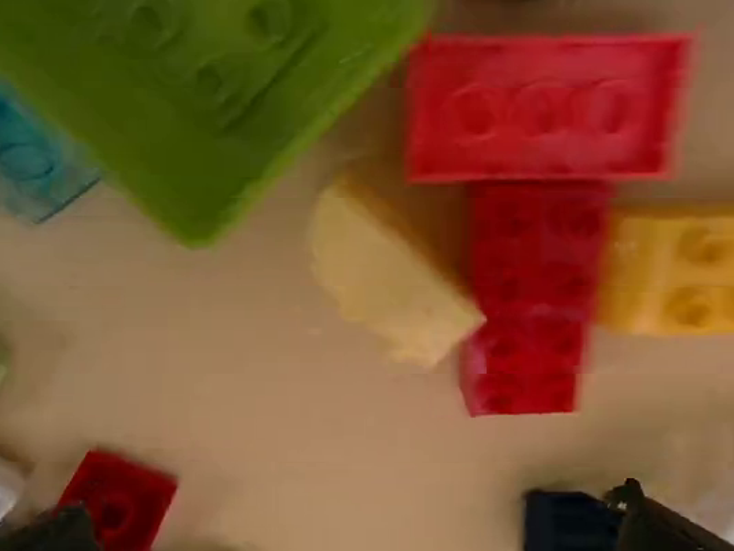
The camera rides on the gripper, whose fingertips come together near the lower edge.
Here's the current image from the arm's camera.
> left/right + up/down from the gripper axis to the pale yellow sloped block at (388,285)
Right: 0.7 cm / up: 2.8 cm
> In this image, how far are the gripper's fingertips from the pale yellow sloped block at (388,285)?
Roughly 5.6 cm
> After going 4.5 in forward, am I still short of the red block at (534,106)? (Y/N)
N
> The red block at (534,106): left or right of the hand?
Right
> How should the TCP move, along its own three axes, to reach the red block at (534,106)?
Right: 4.1 cm / up: 6.6 cm / forward: 6.5 cm
